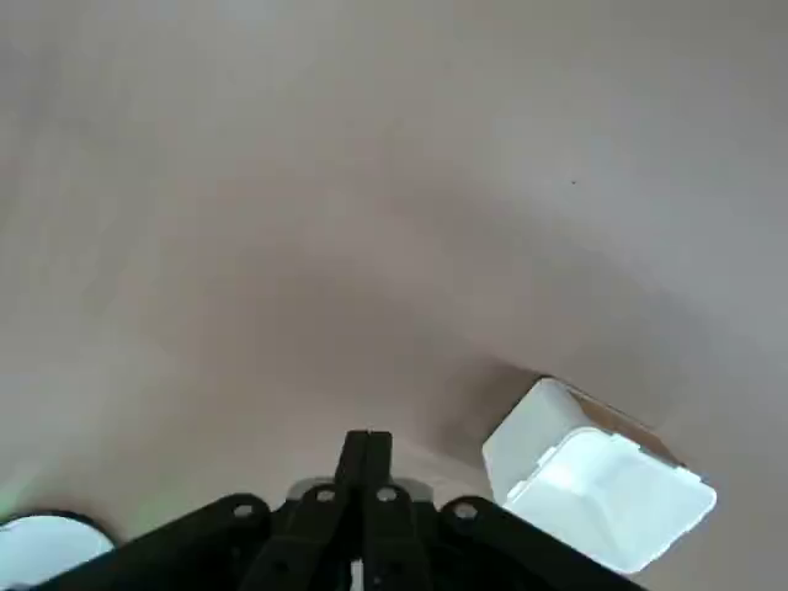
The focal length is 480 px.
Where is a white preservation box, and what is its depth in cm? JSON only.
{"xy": [579, 480], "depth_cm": 62.8}
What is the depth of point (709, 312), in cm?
54.4
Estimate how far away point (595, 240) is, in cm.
49.6
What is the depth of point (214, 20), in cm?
38.7
